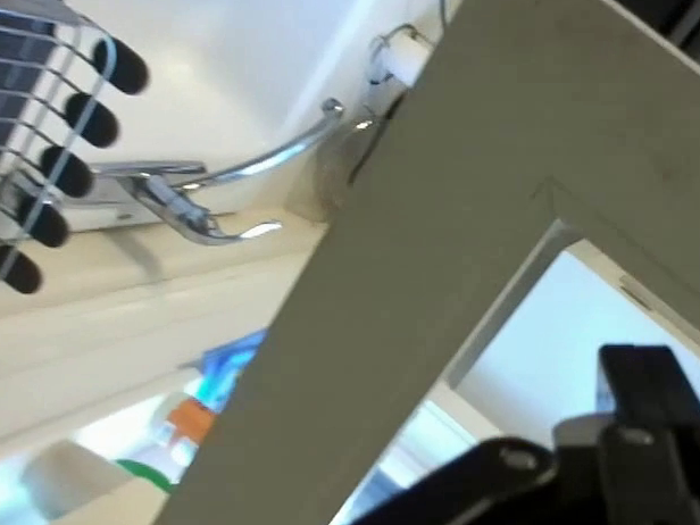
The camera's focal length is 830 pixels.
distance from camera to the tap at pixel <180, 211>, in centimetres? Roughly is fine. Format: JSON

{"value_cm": 104}

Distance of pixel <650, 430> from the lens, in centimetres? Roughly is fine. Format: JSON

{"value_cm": 12}

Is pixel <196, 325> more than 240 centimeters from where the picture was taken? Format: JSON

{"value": false}

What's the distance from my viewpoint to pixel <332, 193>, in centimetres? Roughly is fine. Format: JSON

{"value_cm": 152}

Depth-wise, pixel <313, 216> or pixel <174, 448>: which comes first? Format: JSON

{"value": "pixel <174, 448>"}

